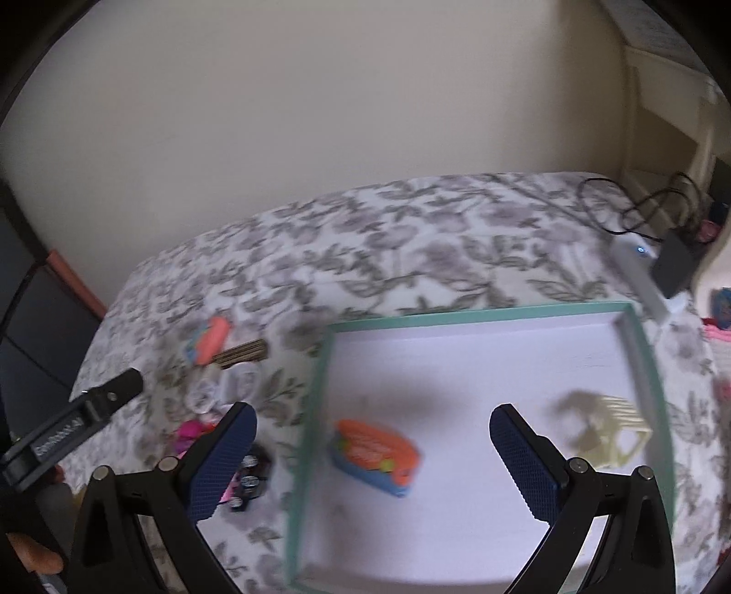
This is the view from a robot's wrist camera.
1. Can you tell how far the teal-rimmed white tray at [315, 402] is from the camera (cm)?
22.2
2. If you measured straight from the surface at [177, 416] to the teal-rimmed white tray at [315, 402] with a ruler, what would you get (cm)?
21.5
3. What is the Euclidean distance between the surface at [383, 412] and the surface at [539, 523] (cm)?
15.6
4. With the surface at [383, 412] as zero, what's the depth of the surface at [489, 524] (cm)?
-7.5
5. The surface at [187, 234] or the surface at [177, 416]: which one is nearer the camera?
surface at [177, 416]
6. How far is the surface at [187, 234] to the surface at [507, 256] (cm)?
74.1
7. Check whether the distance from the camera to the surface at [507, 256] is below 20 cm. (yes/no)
no
